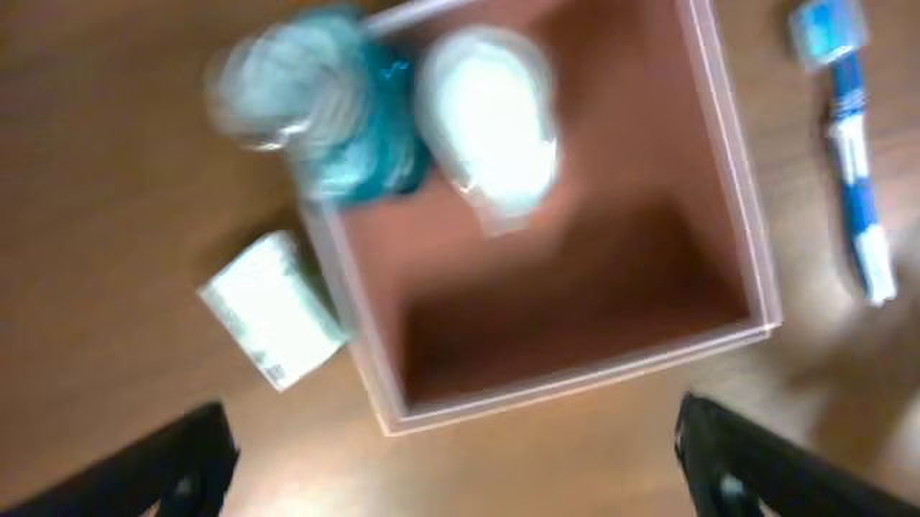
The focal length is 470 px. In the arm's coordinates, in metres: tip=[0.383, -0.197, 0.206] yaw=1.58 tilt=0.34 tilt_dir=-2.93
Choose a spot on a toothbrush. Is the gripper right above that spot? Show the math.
Toothbrush: at (828, 28)
Spot straight below the gripper: (485, 268)
Offset right in the image ≈ 0.194 m
Offset up in the image ≈ 0.144 m
Image right, in the arm's axes = (cos(yaw), sin(yaw)) = (cos(1.58), sin(1.58)) = (-0.009, 1.000)
Image up, in the arm's axes = (-sin(yaw), cos(yaw)) = (-1.000, -0.009)
Move = offset right × image right + offset up × image up = 0.194 × (-0.009, 1.000) + 0.144 × (-1.000, -0.009) = (-0.146, 0.193) m
Goal = tip + move = (0.383, -0.197) + (-0.146, 0.193) = (0.237, -0.004) m
Distance to move = √((-0.146)² + 0.193²) = 0.242 m
Lined up (within 0.02 m)? 0.242 ≥ 0.02, so no
